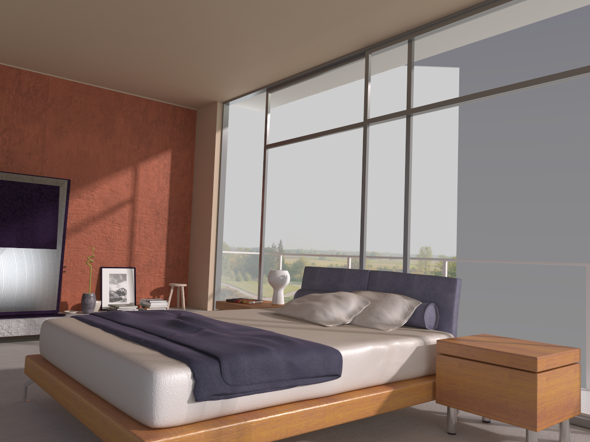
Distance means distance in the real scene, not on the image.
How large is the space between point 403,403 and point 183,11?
144 inches

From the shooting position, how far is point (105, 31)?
4.96m

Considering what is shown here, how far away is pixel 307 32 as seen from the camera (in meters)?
4.81

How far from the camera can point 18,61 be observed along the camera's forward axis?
19.2ft

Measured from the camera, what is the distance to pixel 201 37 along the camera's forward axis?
16.4ft

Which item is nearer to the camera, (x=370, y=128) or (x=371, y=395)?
(x=371, y=395)

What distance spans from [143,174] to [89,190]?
2.51 ft

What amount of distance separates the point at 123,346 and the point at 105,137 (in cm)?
471

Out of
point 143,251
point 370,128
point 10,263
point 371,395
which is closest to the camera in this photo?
point 371,395

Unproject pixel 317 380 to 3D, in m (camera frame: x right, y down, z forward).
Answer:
(0.11, 0.82, 2.63)

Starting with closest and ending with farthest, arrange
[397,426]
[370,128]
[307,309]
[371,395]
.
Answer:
[371,395], [397,426], [307,309], [370,128]

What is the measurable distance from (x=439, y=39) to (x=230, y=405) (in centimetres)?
398

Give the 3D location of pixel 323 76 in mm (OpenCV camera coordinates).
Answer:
(334, -1690, 5984)

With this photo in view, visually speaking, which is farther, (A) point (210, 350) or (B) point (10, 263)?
(B) point (10, 263)

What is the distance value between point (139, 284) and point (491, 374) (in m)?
5.14

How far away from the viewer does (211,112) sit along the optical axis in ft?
23.7

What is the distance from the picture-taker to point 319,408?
8.48 feet

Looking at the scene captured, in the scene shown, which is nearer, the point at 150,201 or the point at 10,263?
the point at 10,263

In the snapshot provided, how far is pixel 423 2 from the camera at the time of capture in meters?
4.16

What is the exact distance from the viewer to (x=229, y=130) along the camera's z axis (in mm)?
24235

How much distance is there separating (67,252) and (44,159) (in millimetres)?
1173

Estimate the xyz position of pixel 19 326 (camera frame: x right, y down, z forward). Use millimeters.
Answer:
(-2935, 1119, 5439)

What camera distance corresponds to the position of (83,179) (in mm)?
6473
